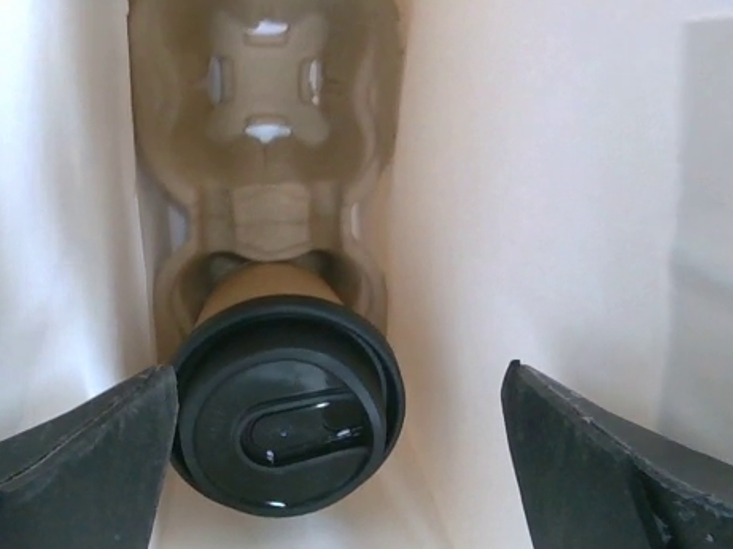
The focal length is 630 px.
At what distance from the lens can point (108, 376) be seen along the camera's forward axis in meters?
0.188

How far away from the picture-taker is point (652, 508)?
0.078 meters

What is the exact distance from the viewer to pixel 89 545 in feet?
0.317

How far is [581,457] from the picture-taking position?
10.1 centimetres

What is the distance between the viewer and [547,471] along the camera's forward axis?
0.117 m

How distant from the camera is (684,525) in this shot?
0.233 ft
